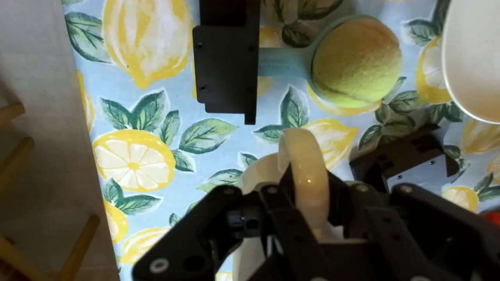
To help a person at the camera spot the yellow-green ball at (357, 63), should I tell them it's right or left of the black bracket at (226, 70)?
Right

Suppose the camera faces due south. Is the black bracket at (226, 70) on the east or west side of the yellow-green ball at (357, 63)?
East

